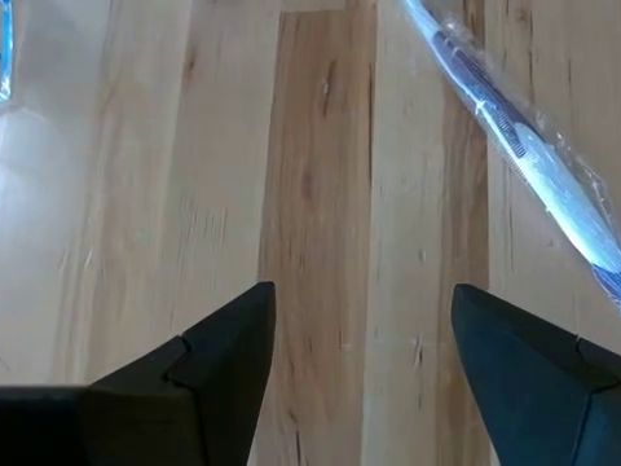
Give me the range from the camera to the surface at <30, 33>.
I'd estimate 21.8 centimeters.
Calculate the distance from the surface at <600, 258> to the surface at <219, 223>.
It comes to 14.2 centimeters.
How much farther than the surface at <346, 245> is the surface at <110, 192> from the camera?
By about 2.6 centimeters.
Work out how far the surface at <219, 223> is from the camera's viewpoint.
It's 17.6 centimeters away.
How far does the surface at <600, 258> lie from the point of view of this shot?
Approximately 13.7 centimeters.
depth from camera for the surface at <29, 127>
The depth is 20.6 centimeters.
Estimate the camera's range to the surface at <70, 306>.
Maybe 18.2 centimeters.
